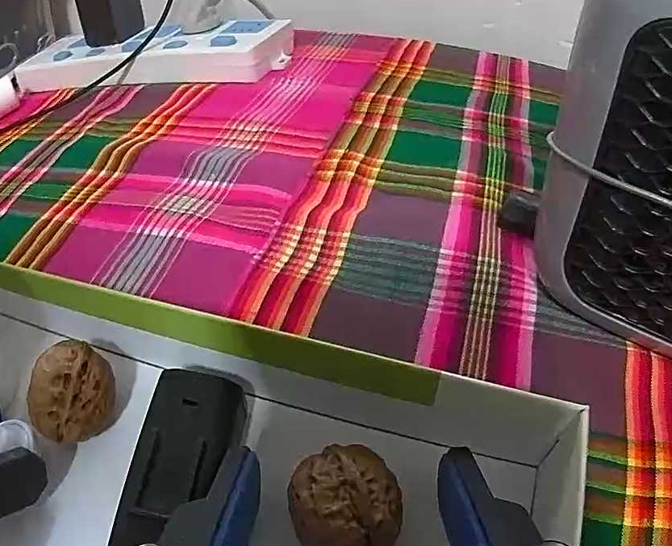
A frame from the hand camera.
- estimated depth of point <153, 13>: 486 millimeters.
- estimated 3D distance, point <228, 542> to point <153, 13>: 568 millimeters.
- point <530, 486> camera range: 122 millimeters.
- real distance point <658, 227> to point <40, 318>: 212 millimeters.
